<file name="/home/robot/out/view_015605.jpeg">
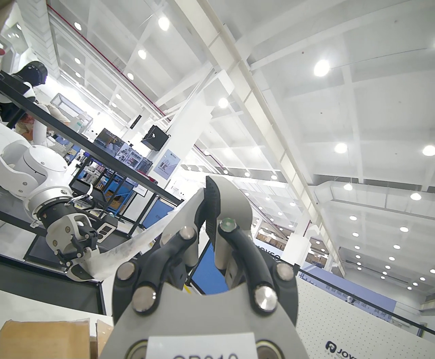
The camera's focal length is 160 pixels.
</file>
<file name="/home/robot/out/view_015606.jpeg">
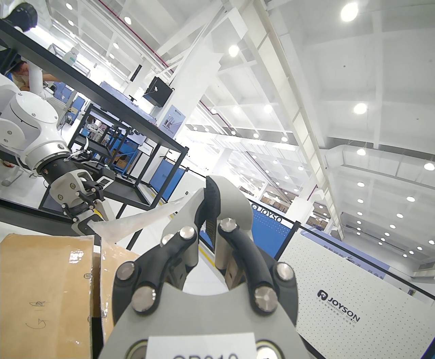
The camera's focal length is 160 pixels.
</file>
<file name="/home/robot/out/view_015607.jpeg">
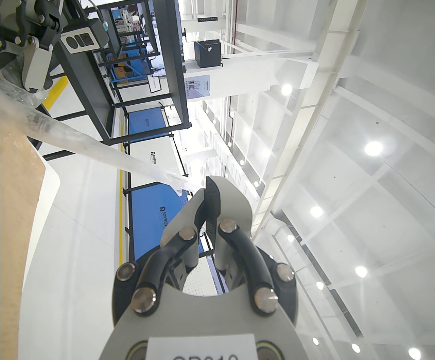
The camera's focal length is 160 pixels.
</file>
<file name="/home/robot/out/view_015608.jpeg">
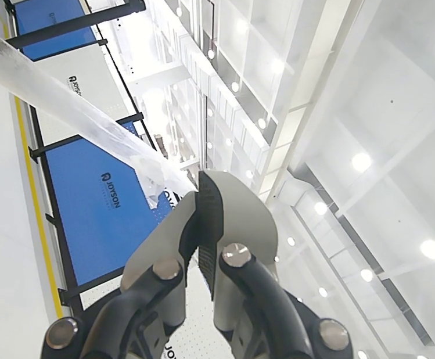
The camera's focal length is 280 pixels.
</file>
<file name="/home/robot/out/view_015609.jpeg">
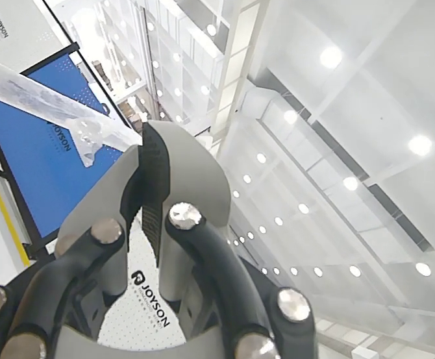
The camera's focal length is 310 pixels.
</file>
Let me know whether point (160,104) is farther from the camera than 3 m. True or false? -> True.
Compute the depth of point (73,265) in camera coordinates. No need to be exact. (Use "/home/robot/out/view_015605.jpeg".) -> 0.3 m.
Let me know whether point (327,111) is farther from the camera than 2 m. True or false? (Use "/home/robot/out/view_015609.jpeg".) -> True.
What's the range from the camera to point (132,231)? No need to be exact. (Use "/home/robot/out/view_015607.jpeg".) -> 2.4 m.
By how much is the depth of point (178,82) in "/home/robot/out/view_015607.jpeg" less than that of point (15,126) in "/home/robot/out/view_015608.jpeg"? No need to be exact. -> 1.8 m.
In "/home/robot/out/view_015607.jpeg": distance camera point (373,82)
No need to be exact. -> 2.1 m.
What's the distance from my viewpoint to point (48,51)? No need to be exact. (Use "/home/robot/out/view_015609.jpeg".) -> 2.4 m.
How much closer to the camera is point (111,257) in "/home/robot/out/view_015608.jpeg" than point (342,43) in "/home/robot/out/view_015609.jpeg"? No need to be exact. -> 1.5 m.
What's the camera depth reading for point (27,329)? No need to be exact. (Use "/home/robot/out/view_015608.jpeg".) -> 1.5 m.
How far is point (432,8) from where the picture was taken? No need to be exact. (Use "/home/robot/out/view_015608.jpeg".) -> 2.5 m.
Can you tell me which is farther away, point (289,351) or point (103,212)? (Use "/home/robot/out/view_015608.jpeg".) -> Point (103,212).
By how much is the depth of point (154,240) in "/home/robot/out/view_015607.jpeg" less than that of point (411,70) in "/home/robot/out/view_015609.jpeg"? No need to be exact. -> 1.0 m.
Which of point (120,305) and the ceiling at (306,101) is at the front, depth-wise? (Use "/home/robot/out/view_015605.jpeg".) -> Point (120,305).
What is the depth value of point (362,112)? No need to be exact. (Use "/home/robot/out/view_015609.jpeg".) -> 4.1 m.
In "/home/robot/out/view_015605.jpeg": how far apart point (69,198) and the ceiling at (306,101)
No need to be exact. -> 3.6 m.
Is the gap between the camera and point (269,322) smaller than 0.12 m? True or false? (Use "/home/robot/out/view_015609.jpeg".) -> True.
